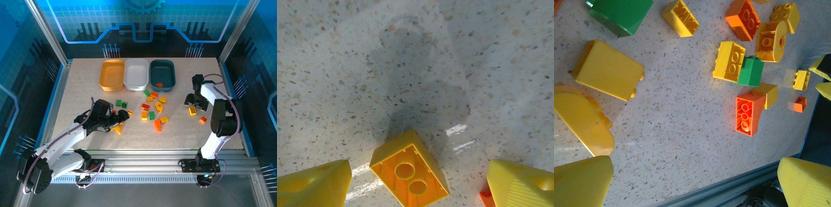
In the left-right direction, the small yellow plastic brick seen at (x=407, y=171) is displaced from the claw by 7 millimeters to the left.
